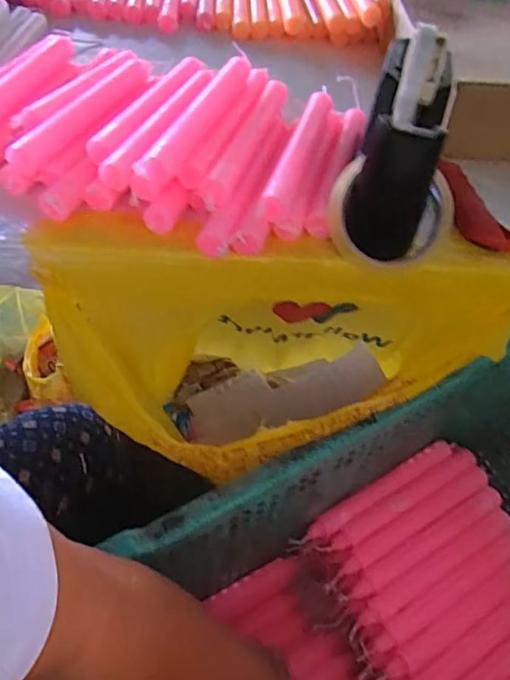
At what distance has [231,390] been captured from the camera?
56.7 centimetres

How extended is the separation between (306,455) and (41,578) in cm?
25.9

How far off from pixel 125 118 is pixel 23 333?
0.47m

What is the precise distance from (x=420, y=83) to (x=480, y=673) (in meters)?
0.51

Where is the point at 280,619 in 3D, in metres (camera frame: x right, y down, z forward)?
(0.027, 0.300, 0.571)

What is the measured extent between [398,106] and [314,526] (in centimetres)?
40.5

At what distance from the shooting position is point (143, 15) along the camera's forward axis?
73.3 centimetres

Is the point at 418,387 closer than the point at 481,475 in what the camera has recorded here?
Yes

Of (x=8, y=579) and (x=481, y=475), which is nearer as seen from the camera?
(x=8, y=579)

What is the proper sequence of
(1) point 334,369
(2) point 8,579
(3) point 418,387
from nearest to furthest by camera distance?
(2) point 8,579 < (3) point 418,387 < (1) point 334,369

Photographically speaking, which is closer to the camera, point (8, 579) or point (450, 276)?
point (8, 579)

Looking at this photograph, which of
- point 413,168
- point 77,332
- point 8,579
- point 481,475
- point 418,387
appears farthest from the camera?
point 481,475

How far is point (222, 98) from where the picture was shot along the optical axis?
461 mm

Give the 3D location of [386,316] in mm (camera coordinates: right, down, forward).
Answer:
(116, -21, 467)

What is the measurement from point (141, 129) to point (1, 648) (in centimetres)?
37.5

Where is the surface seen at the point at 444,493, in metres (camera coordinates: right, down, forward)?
(0.211, 0.171, 0.590)

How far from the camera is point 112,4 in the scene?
68.9 cm

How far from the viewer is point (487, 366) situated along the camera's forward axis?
514 mm

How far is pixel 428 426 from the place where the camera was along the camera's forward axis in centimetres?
58.6

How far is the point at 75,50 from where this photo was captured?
0.59 metres

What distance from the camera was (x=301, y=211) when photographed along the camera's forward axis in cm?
41.1

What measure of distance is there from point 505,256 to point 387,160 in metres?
0.14

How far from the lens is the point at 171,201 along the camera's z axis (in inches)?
16.48
